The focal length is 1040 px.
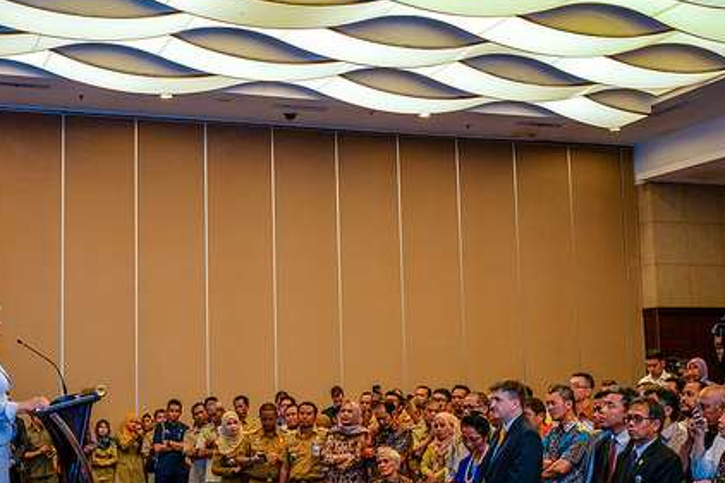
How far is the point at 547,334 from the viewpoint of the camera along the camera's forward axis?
15.4m

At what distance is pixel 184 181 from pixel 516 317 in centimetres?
523

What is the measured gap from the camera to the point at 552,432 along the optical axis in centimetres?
704

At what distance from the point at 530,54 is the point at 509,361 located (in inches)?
211

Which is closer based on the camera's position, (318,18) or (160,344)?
(318,18)

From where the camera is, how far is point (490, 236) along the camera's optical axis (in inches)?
605

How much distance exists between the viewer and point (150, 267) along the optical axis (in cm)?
1349

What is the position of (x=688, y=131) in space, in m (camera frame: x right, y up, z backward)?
(4.60, 1.55, -15.06)

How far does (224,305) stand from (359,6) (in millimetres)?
5365

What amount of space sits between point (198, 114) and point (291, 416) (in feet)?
15.7

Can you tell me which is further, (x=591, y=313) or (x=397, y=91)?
(x=591, y=313)

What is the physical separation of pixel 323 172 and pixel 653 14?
5.63 metres

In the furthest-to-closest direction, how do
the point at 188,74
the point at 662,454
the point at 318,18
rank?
1. the point at 188,74
2. the point at 318,18
3. the point at 662,454

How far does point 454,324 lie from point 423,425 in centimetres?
576

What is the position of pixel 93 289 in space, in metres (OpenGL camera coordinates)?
(-3.47, -0.62, -13.16)

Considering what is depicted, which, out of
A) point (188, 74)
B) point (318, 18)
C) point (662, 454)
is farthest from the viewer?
point (188, 74)

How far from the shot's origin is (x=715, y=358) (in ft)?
51.8

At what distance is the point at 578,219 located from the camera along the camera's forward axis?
15844 millimetres

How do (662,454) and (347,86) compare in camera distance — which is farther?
(347,86)

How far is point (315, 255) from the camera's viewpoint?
14371mm

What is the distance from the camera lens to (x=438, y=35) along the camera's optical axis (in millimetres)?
10724

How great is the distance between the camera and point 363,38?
34.3 feet

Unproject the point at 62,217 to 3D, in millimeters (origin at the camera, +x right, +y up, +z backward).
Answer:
(-3861, 312, -13123)
